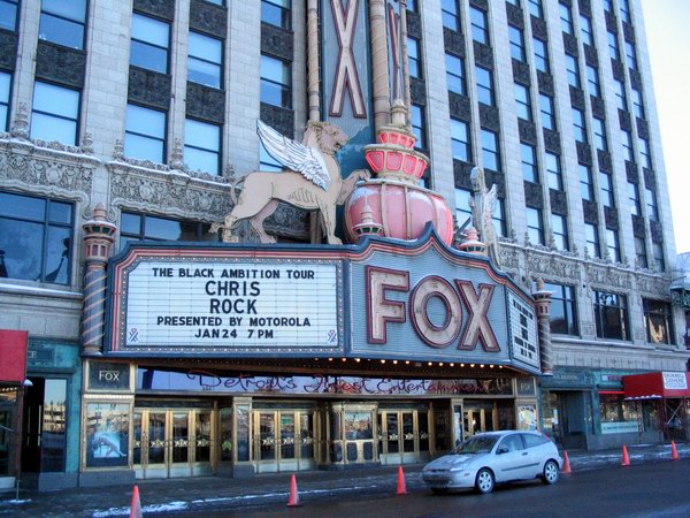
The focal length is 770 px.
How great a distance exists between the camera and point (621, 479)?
2214 centimetres

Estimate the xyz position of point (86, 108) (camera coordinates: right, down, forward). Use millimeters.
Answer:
(-8581, -4988, 25594)

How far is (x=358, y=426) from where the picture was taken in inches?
1158

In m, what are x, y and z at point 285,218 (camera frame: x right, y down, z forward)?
(-2.23, -1.54, 29.00)

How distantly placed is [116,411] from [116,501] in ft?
14.9

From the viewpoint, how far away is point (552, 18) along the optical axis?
44719mm

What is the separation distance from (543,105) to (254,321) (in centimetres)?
2568

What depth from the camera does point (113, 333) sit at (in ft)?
75.0

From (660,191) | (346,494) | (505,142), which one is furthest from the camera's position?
(660,191)

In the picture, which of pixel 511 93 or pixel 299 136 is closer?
pixel 299 136

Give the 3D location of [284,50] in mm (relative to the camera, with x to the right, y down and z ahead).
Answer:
(-2455, -8488, 31312)

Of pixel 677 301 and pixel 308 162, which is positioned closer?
pixel 308 162

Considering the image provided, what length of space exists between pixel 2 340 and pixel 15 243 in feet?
14.6

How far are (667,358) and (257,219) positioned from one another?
2940 centimetres

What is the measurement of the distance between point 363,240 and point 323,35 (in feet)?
35.1

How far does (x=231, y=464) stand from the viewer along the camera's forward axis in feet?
84.7

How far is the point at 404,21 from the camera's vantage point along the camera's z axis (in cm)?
3419

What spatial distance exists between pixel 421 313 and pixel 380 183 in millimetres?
5279

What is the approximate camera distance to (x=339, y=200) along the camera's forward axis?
94.2 feet

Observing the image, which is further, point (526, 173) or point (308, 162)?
point (526, 173)

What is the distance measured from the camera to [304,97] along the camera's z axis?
3134 cm

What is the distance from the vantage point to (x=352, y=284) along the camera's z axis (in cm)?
2431

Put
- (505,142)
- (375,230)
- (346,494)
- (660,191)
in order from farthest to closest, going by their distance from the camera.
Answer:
(660,191)
(505,142)
(375,230)
(346,494)
